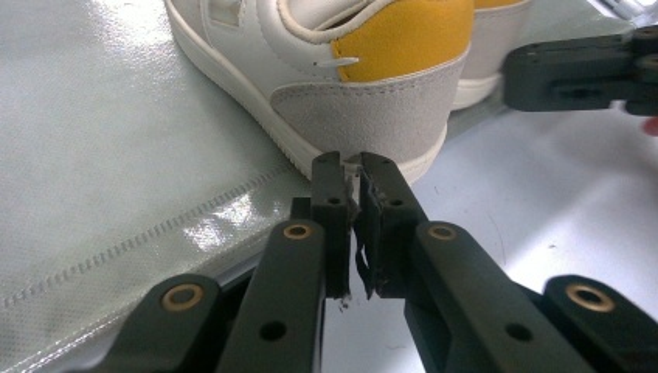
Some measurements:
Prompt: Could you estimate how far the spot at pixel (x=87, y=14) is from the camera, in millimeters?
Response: It's about 159 mm away.

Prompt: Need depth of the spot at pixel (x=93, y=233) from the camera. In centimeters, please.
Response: About 11.6 cm from the camera.

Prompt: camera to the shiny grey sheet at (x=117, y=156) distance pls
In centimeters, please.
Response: Maybe 13.1 cm.

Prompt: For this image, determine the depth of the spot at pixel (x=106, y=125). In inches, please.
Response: That's 5.3 in.

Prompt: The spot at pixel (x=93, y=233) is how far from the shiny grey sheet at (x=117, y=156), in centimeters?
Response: It's about 3.2 cm.

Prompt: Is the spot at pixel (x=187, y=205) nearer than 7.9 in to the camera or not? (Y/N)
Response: Y.

